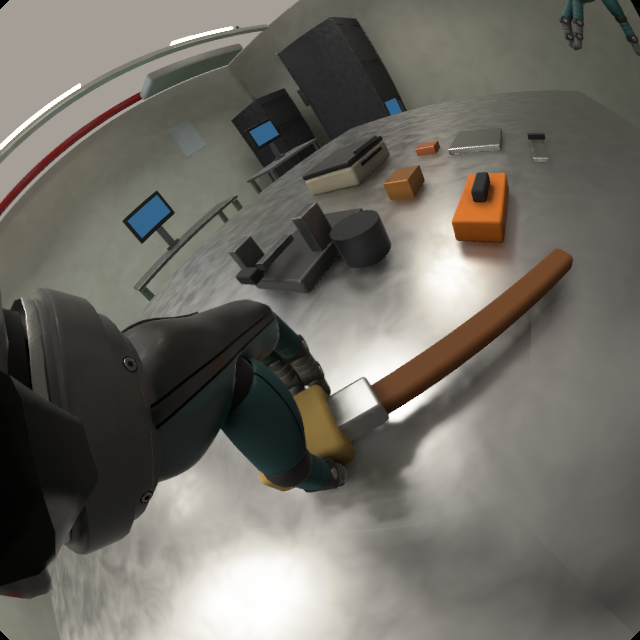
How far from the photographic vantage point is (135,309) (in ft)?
12.096

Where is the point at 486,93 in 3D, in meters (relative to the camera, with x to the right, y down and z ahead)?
(2.308, -3.140, 2.260)

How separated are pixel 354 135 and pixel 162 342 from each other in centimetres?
153.5

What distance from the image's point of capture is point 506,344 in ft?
0.576

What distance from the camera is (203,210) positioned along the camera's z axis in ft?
13.944

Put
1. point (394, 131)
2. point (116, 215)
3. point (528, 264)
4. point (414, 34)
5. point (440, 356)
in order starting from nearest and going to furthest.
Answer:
point (440, 356) → point (528, 264) → point (394, 131) → point (414, 34) → point (116, 215)

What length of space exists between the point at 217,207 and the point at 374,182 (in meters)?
2.824

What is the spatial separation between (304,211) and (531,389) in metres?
0.321

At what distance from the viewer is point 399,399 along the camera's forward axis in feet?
0.523

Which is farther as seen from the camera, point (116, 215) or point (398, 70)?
point (116, 215)

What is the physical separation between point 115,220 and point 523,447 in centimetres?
484.0

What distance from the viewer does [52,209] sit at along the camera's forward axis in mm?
2356

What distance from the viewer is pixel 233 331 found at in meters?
0.092

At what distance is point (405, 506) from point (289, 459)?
107 millimetres

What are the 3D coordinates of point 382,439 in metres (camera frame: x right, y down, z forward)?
(0.046, 0.088, 0.182)

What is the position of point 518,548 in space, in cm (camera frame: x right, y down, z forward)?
(11.4, 13.2, 8.3)

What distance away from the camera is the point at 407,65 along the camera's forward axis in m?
2.526

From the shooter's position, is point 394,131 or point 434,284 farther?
point 394,131

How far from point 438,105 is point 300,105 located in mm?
4364

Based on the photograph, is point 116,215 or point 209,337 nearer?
point 209,337

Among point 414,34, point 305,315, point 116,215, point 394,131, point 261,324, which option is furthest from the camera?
point 116,215

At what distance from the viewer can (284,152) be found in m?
3.798

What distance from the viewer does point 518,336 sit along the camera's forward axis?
0.568 ft
